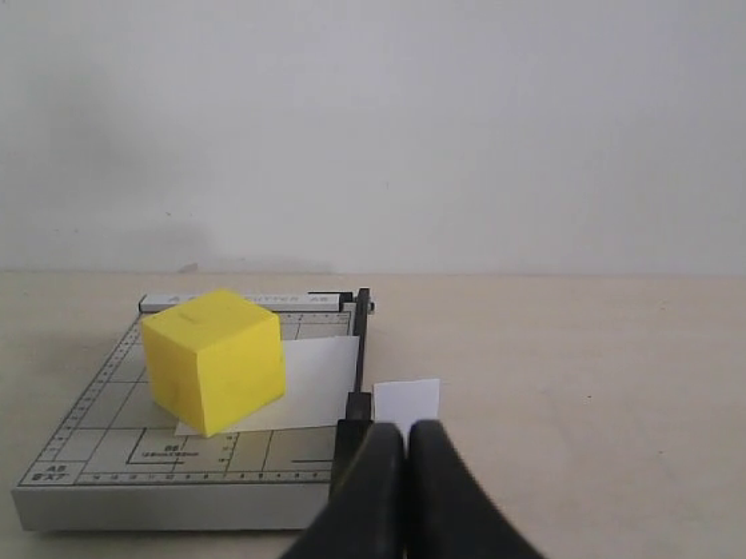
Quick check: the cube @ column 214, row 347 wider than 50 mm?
Yes.
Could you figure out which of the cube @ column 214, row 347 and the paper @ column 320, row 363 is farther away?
Probably the paper.
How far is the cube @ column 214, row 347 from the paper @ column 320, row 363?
Close to 10.6 cm.
